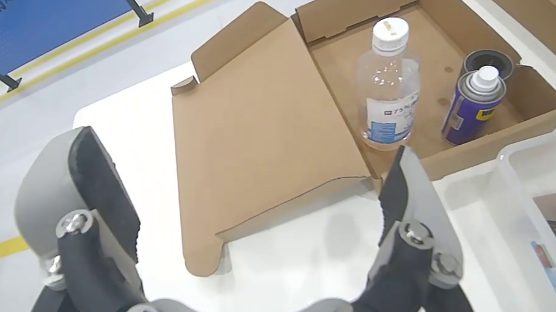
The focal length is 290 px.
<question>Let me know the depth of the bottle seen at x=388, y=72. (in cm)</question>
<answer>It's about 27.9 centimeters away.</answer>
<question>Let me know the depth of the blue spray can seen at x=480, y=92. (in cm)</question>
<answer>It's about 28.4 centimeters away.</answer>
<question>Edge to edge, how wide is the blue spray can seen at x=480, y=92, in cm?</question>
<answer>Best guess: 4.4 centimeters.</answer>
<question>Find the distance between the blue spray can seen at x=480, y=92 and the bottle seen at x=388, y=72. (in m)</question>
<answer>It's about 0.100 meters.</answer>
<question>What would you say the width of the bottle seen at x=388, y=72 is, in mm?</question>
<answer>Close to 60 millimeters.</answer>
